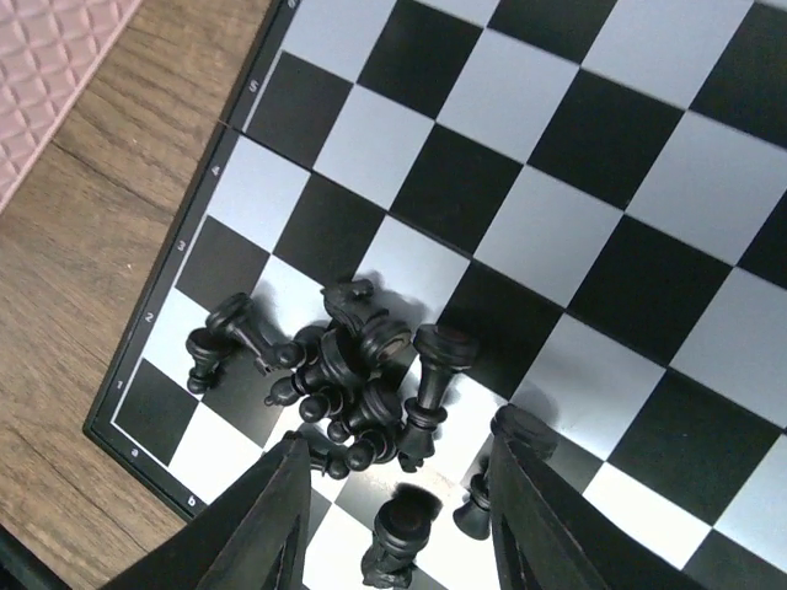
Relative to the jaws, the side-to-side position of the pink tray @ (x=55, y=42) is 5.5 in left.
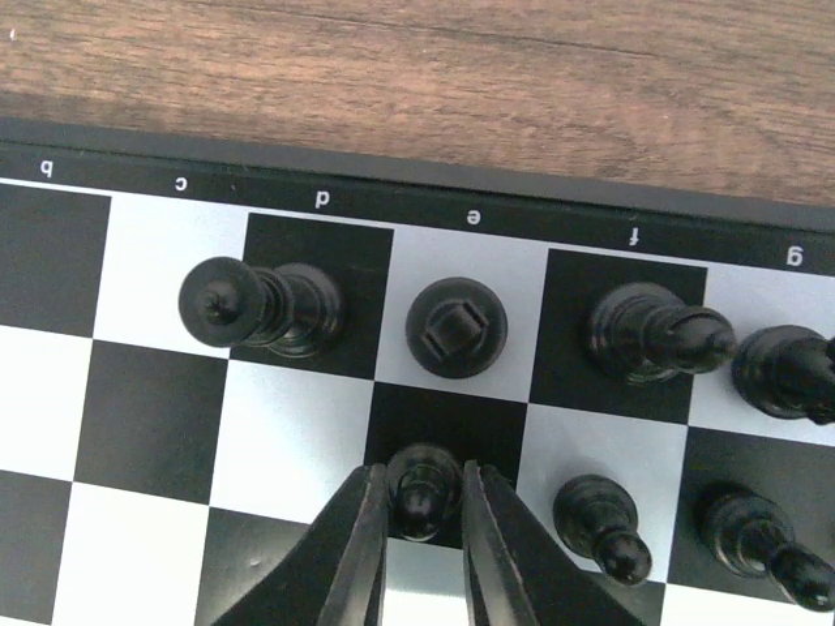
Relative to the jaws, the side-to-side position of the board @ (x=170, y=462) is 2.1 in left.
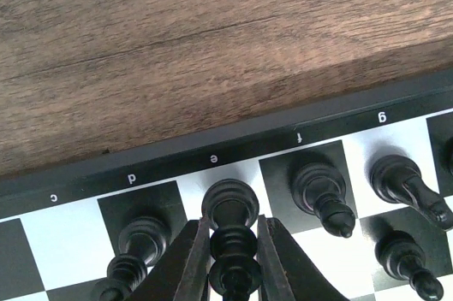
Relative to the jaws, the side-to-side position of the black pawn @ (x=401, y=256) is 2.4 in right.
